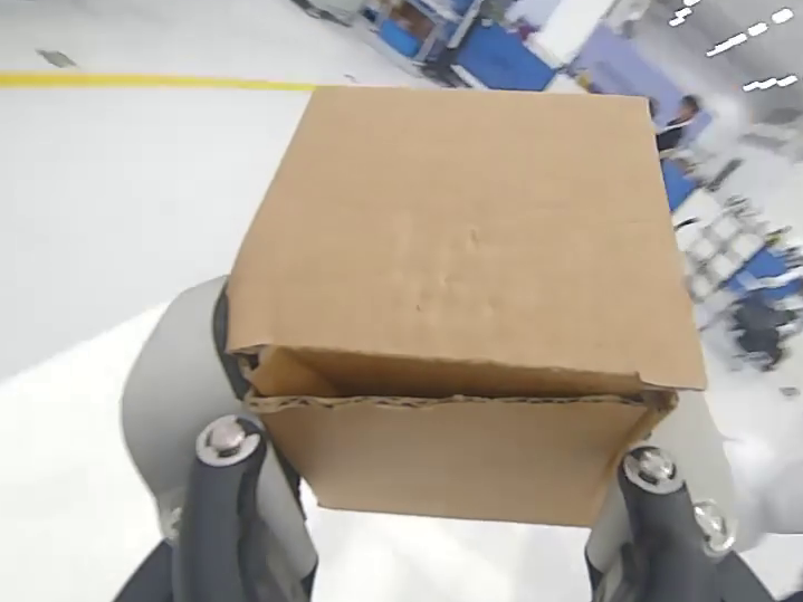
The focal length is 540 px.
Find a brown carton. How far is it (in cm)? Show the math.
Pixel: (460, 308)
Opposite edges: (229, 295), (692, 315)
Size in the image = √((692 − 229)² + (315 − 295)²) = 463 px
Real size ≈ 7.8 cm
Distance = focal length × real size / size in the image = 540 × 7.8 / 463 = 9.1 cm
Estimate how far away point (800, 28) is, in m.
6.886
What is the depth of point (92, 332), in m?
1.378
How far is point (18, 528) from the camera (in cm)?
43.2
